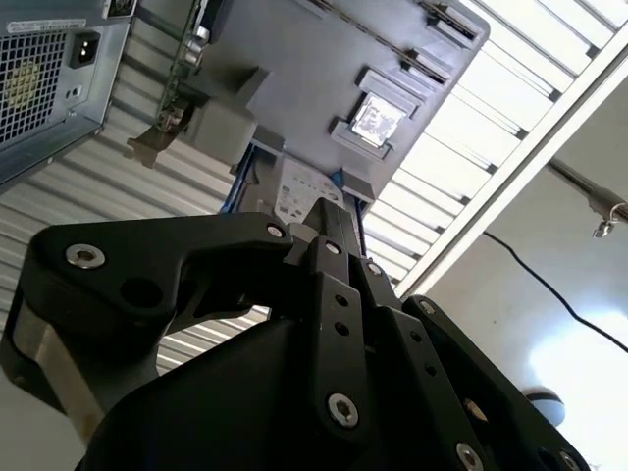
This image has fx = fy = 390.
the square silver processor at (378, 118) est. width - 3.6 centimetres
